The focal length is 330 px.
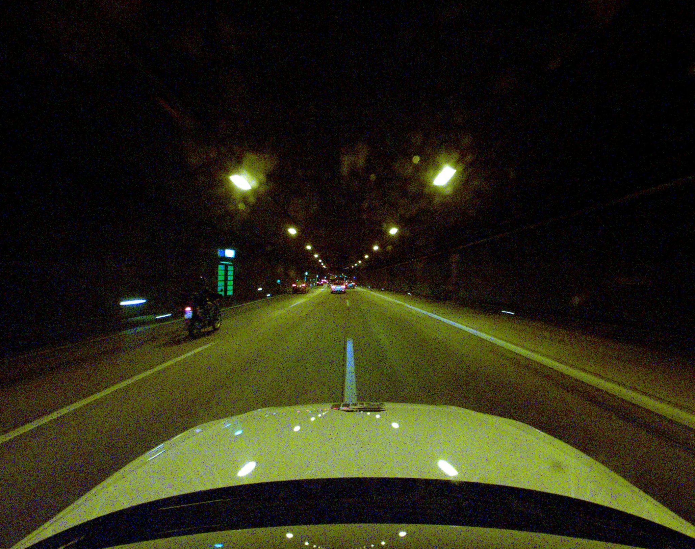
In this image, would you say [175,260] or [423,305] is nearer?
[175,260]

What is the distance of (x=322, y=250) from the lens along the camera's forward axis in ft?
129

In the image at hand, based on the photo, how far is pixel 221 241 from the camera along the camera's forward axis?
891 inches

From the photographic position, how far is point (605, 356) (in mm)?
6020

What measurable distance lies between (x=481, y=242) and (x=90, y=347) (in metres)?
17.6

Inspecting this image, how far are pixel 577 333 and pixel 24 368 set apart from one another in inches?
486

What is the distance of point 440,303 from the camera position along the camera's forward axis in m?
20.5

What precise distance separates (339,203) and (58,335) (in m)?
10.8

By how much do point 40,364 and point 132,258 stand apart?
754 centimetres

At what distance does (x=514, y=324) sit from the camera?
10317 millimetres

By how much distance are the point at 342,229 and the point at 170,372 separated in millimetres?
17713

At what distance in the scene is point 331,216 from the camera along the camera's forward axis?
59.3ft

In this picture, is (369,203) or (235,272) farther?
(235,272)

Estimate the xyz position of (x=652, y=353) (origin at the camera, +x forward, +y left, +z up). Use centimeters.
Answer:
(618, -587, -149)

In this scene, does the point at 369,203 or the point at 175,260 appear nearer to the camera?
the point at 369,203

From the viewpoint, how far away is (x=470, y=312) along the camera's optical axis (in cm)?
1464

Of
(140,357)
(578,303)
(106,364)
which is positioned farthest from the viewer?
(578,303)

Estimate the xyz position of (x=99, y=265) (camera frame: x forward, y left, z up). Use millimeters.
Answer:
(11560, 8602, 324)

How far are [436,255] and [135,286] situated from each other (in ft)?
69.9

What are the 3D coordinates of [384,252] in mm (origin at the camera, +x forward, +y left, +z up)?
(40489, -4540, 2658)

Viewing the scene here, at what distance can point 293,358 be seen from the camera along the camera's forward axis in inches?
252

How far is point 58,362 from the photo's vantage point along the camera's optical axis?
21.9 feet

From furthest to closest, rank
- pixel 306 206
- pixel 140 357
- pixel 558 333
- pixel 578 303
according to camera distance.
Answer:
pixel 306 206
pixel 578 303
pixel 558 333
pixel 140 357
